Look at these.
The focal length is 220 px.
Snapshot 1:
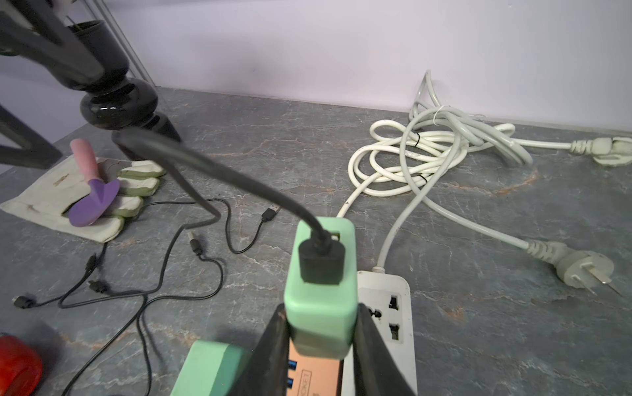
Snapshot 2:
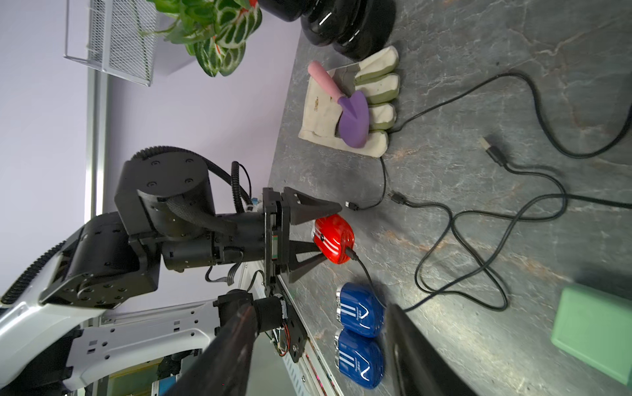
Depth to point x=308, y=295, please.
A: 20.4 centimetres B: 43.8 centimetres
B
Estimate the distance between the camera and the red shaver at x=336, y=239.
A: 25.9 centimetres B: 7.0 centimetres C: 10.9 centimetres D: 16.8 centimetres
A
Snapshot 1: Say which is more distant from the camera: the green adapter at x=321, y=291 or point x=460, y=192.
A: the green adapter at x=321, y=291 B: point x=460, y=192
B
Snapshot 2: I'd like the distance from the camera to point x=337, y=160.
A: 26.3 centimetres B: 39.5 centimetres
B
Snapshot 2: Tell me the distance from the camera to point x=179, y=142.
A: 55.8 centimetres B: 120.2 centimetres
A
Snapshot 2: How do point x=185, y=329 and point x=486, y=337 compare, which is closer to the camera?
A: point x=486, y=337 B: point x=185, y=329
A
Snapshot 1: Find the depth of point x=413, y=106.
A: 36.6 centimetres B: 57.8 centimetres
A
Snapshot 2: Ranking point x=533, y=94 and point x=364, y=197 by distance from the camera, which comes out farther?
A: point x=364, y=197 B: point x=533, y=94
A
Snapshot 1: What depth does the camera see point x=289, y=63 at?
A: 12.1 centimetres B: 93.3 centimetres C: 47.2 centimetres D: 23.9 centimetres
C
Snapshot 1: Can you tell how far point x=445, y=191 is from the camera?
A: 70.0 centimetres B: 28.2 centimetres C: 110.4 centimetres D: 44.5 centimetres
B
